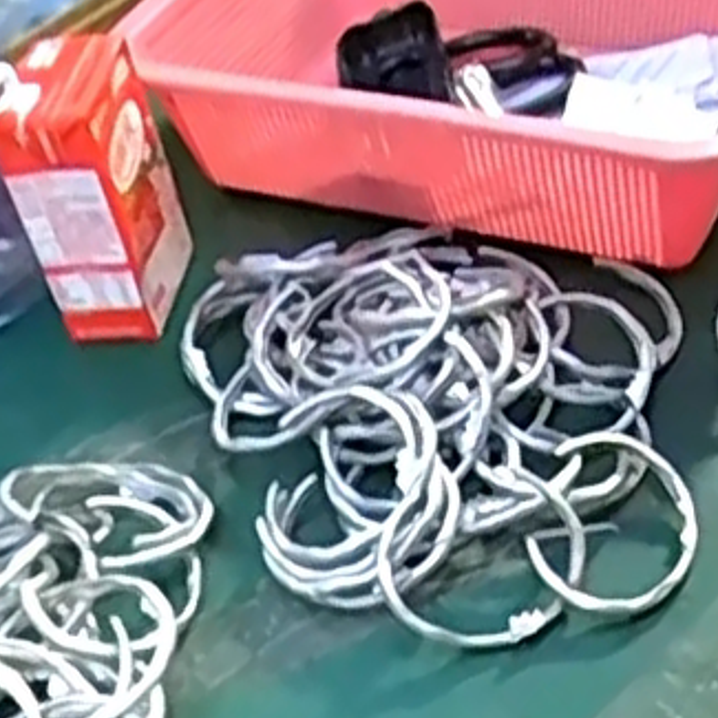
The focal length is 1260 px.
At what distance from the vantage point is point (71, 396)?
20.61 inches

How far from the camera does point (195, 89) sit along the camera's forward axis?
554 mm

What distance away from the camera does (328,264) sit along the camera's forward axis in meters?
0.51

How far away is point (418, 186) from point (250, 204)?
99 millimetres

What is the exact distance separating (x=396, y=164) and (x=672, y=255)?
0.12 m

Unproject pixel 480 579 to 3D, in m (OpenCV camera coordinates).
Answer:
(0.041, 0.074, 0.416)

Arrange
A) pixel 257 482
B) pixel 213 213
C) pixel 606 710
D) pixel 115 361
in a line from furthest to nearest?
pixel 213 213 > pixel 115 361 > pixel 257 482 > pixel 606 710

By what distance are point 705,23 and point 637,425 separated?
0.26 meters

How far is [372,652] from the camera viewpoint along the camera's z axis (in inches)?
15.96

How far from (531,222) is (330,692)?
0.23 meters

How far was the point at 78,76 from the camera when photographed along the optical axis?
1.625 feet

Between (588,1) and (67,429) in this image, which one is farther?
(588,1)

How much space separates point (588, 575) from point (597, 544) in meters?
0.01

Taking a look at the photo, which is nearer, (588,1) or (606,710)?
(606,710)

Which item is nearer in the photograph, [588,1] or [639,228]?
[639,228]

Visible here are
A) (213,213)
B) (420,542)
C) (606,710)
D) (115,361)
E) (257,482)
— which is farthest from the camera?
(213,213)

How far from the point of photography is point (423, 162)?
0.54 meters

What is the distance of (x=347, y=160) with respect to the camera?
55.6cm

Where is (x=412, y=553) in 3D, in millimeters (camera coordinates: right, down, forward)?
(18, 65, 419)

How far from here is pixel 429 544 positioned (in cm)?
41.8

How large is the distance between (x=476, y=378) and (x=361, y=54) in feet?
0.80

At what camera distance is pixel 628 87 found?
58.3cm

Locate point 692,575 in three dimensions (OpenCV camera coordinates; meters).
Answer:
(0.110, 0.072, 0.407)
